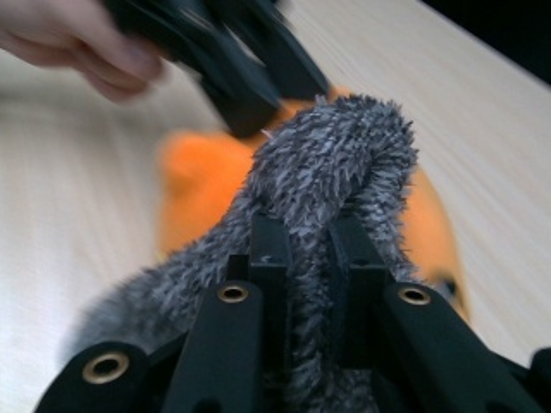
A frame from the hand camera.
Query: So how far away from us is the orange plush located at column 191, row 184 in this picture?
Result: 12.0 cm
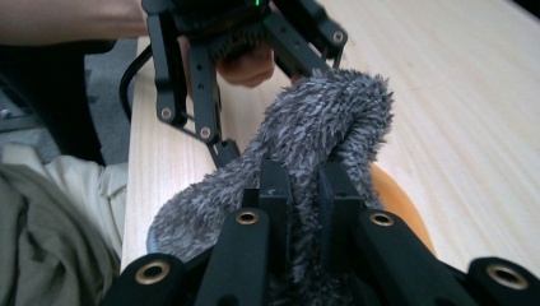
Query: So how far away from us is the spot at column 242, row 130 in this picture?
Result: 28.3 cm
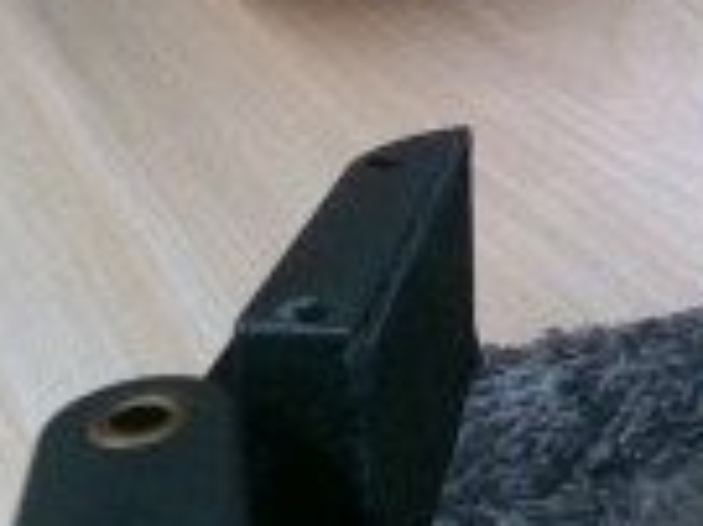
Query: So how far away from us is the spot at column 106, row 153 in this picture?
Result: 26.2 cm
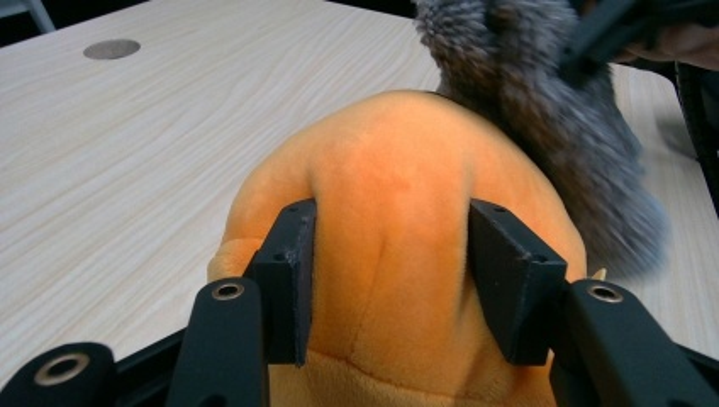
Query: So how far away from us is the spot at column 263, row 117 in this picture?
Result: 28.7 cm
